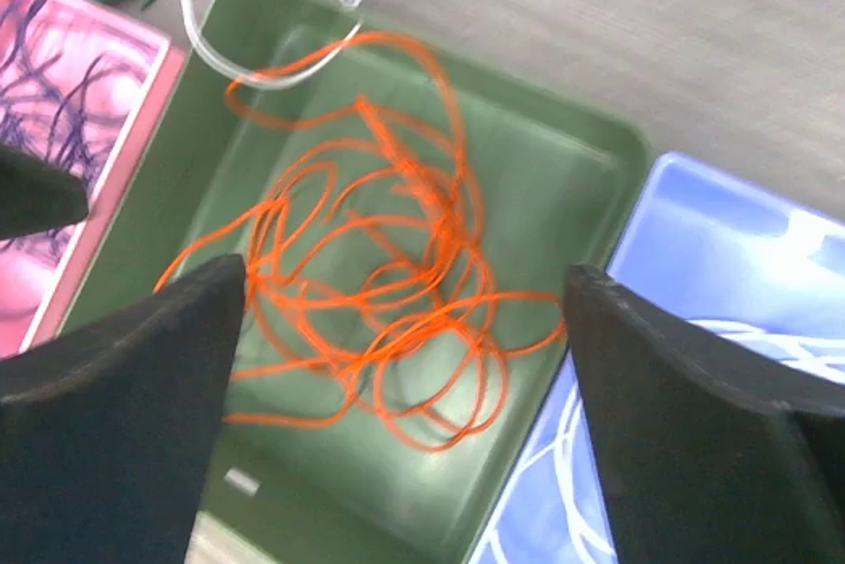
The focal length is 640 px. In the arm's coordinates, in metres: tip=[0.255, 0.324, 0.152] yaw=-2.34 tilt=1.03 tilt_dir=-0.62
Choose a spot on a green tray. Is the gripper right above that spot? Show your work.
Green tray: pixel (354, 511)
Going straight down, the gripper lands at: (478, 286)
Gap right in the picture ≈ -0.055 m
Gap up in the picture ≈ -0.100 m
Picture right, in the arm's axes = (cos(yaw), sin(yaw)) = (cos(-2.34), sin(-2.34)) = (-0.696, -0.718)
Picture up, in the arm's axes = (-sin(yaw), cos(yaw)) = (0.718, -0.696)
Move = gap right · picture right + gap up · picture up = -0.055 · (-0.696, -0.718) + (-0.100) · (0.718, -0.696) = (-0.034, 0.109) m
Goal = tip + move = (0.255, 0.324) + (-0.034, 0.109) = (0.221, 0.433) m
Distance to move = √((-0.034)² + 0.109²) = 0.114 m
Lined up (within 0.02 m)? 0.114 ≥ 0.02, so no
